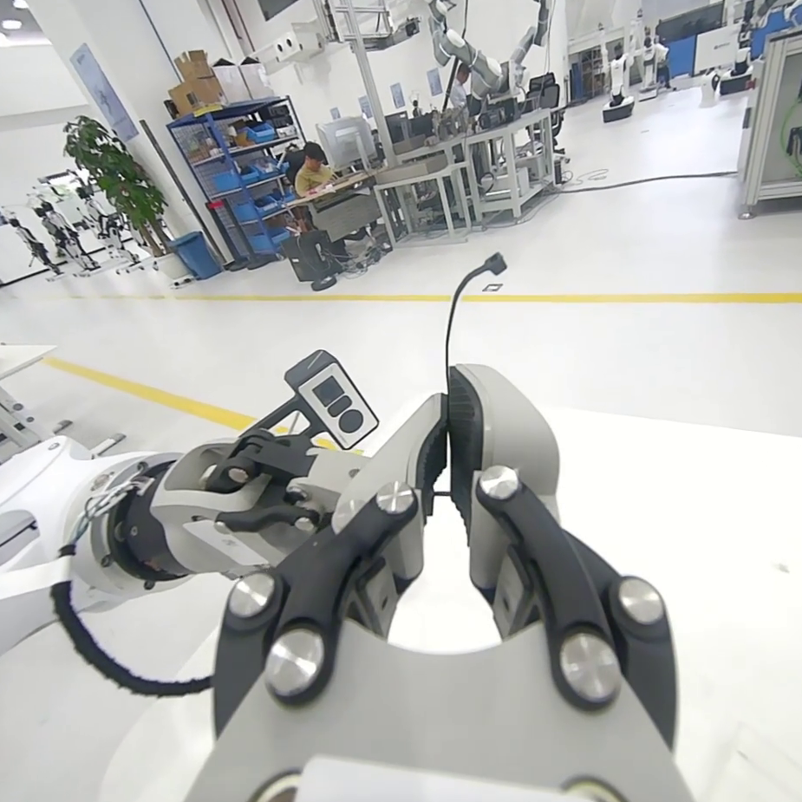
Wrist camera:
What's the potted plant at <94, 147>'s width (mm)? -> 518
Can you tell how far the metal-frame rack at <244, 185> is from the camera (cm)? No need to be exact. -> 446
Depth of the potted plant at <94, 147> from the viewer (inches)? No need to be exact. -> 165
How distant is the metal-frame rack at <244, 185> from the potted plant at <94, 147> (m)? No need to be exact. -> 1.53
